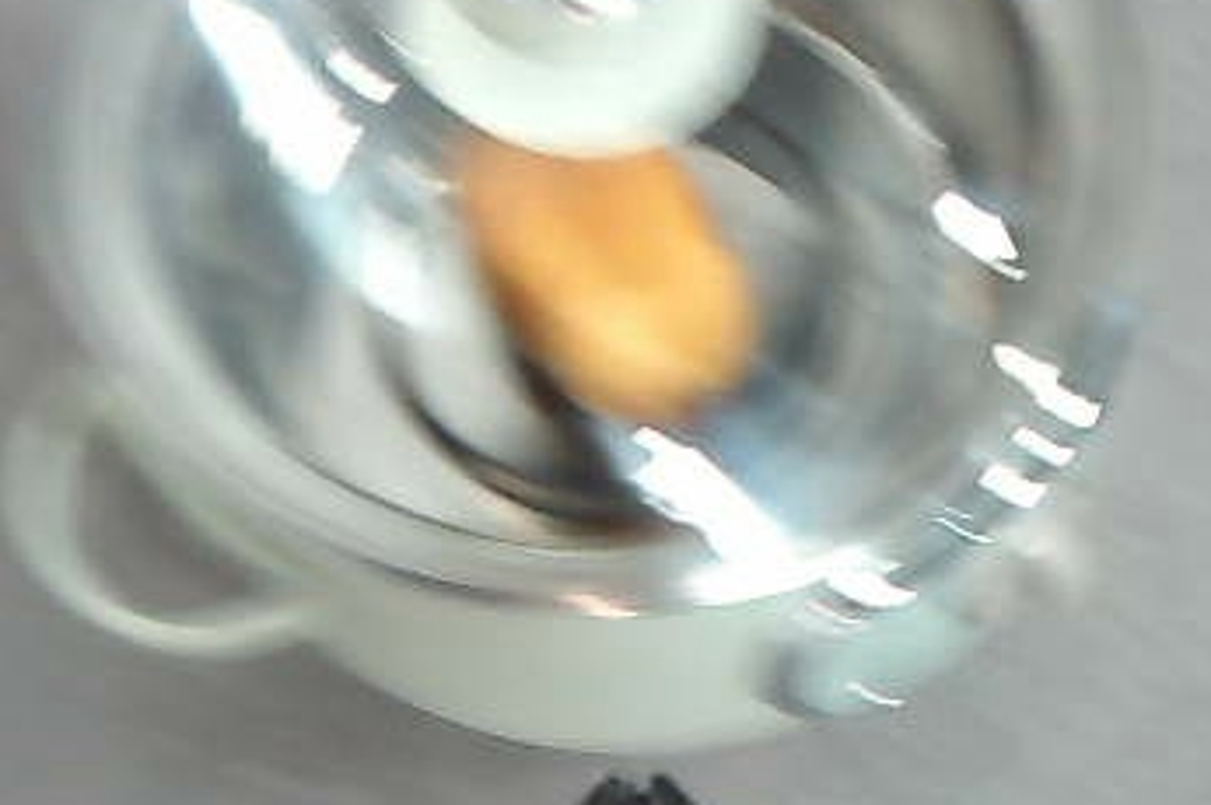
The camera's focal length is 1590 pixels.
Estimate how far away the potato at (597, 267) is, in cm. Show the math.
Real span ≈ 5.8 cm
Edges: (506, 320), (704, 207)
Span in the image = √((704 - 506)² + (320 - 207)²) = 228 px
Depth = focal length × real span / span in the image = 1590 × 5.8 / 228 = 40.4 cm
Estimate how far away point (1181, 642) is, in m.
0.438
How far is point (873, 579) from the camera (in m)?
0.314
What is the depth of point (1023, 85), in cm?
37.3
